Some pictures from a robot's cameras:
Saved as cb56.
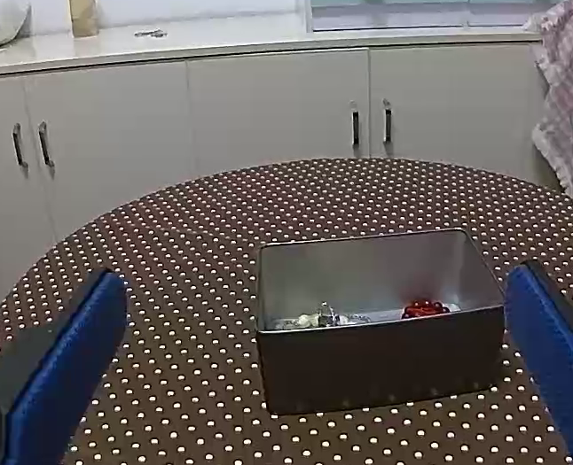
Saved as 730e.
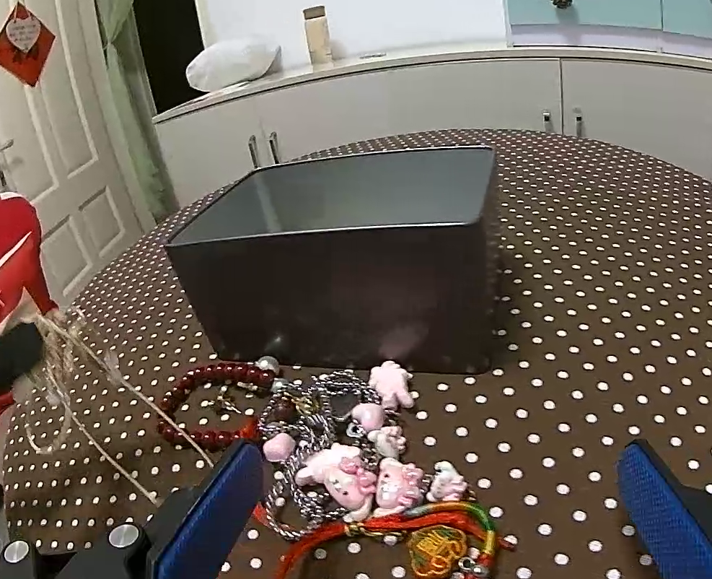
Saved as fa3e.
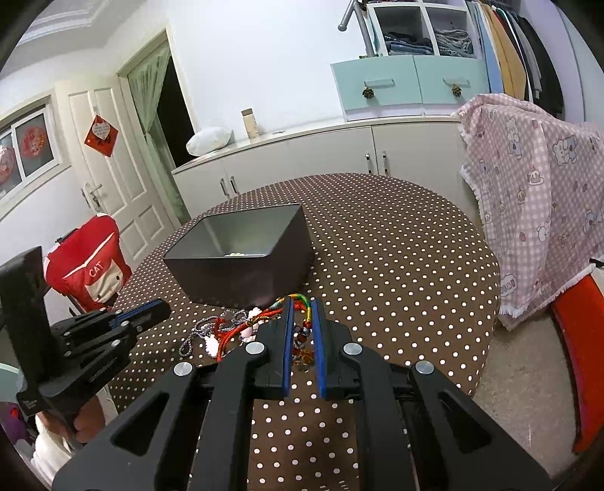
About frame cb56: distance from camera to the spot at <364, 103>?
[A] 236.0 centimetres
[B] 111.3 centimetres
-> B
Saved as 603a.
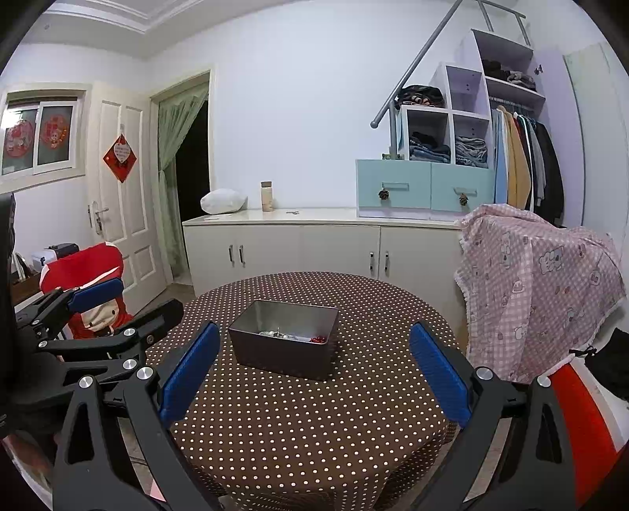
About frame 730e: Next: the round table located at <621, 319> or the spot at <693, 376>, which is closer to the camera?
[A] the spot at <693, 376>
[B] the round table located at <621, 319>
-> A
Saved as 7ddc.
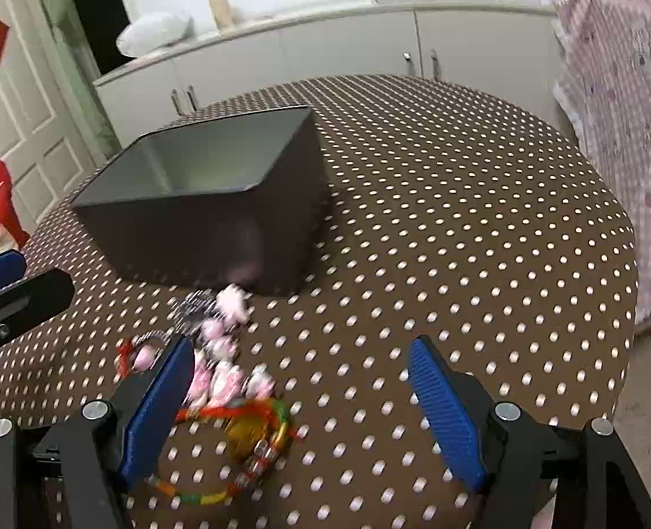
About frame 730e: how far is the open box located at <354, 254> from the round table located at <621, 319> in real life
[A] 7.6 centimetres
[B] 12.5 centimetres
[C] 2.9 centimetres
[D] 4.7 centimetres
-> B
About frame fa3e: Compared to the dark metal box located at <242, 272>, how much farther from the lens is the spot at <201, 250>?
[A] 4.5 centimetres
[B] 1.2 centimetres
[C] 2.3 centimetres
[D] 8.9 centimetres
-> D
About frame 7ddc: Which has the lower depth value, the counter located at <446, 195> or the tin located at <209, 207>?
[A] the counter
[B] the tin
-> B
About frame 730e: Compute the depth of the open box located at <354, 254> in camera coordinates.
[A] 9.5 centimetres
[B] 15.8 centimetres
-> B
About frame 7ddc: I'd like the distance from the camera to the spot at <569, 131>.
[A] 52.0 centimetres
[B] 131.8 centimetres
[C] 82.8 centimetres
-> C
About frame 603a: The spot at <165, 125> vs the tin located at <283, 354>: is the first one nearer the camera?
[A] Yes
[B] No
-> B
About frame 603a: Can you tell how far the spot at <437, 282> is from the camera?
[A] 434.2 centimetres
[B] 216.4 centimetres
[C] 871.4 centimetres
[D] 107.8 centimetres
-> D
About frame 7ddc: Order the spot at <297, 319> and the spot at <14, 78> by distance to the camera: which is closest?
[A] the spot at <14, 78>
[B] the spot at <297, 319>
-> B
